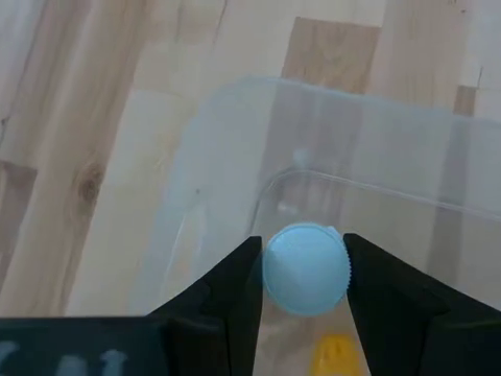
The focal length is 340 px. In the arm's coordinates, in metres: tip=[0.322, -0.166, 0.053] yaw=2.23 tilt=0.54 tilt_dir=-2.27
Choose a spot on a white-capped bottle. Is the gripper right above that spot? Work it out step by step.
White-capped bottle: at (306, 268)
Going straight down, the gripper lands at: (301, 250)
Gap right in the image: about 0.002 m
Gap up in the image: about -0.005 m
Image right, in the arm's axes = (cos(yaw), sin(yaw)) = (cos(2.23), sin(2.23)) = (-0.612, 0.790)
Image up, in the arm's axes = (-sin(yaw), cos(yaw)) = (-0.790, -0.612)
Move = gap right * image right + gap up * image up = 0.002 * (-0.612, 0.790) + (-0.005) * (-0.790, -0.612) = (0.003, 0.005) m
Target = tip + move = (0.322, -0.166) + (0.003, 0.005) = (0.325, -0.161) m
Distance to move = sqrt(0.003^2 + 0.005^2) = 0.006 m
Lined up (within 0.02 m)? 0.006 < 0.02, so yes
